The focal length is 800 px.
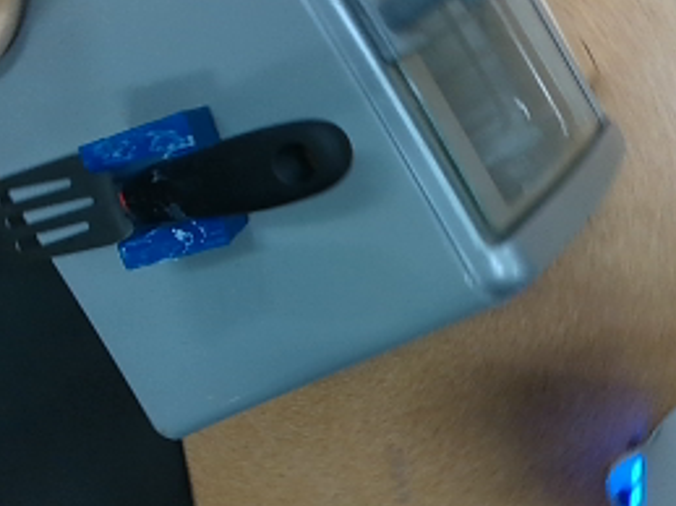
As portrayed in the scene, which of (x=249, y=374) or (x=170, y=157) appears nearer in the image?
(x=170, y=157)

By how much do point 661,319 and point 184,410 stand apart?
0.321 m

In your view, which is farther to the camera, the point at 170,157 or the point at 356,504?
the point at 356,504

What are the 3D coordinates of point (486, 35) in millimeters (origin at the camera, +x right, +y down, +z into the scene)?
(70, -103, 376)

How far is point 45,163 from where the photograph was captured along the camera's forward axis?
0.348 m

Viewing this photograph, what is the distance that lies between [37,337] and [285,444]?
0.722 ft

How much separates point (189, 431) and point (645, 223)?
0.312m

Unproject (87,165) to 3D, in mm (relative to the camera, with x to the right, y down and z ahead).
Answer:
(-88, -31, 281)

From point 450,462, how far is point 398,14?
419 mm

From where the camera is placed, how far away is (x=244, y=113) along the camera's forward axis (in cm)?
30.6

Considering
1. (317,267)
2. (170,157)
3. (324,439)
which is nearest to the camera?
(170,157)

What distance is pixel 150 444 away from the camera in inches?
26.32

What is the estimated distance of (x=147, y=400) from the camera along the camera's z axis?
1.224 feet

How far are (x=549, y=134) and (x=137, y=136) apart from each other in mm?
200

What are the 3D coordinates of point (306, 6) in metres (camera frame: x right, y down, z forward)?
(-0.011, -0.088, 0.284)

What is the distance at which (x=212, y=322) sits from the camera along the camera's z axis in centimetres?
34.4

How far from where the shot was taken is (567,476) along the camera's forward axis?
1.904 ft

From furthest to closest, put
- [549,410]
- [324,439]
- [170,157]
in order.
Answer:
[324,439] > [549,410] > [170,157]

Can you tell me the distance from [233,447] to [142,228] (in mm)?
433

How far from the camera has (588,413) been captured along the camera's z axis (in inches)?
22.06

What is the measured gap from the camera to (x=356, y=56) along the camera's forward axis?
0.934 ft

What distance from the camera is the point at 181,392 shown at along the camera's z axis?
1.195 feet

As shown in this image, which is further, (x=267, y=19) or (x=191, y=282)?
(x=191, y=282)
